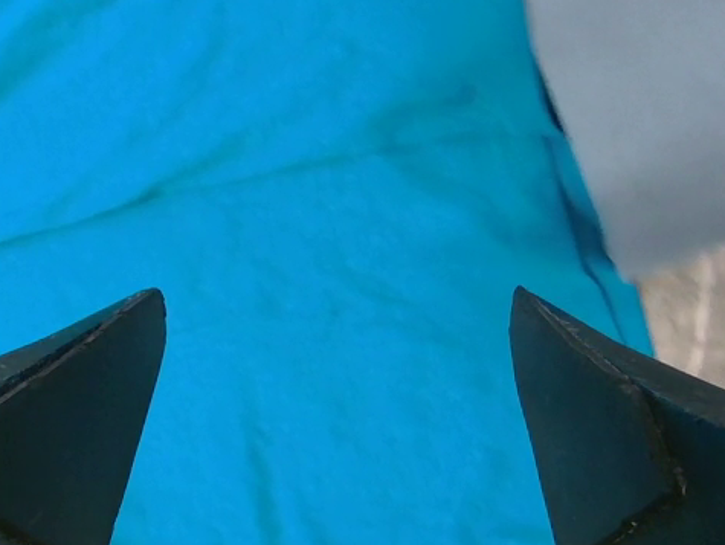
How far back from the lens is the spot at pixel (368, 498)?
[1] 28 centimeters [2] 53 centimeters [3] 101 centimeters
1
Camera distance of the spot at pixel (487, 307)?
[1] 52 centimeters [2] 24 centimeters
2
Report the depth value at the spot at pixel (41, 475).
[1] 5 centimeters [2] 9 centimeters
2
In this image, is the spot at pixel (90, 86) over 10 centimeters away from the camera?
[1] No [2] Yes
2
The spot at pixel (223, 394): less than 67 centimeters from camera?
[1] No [2] Yes
2
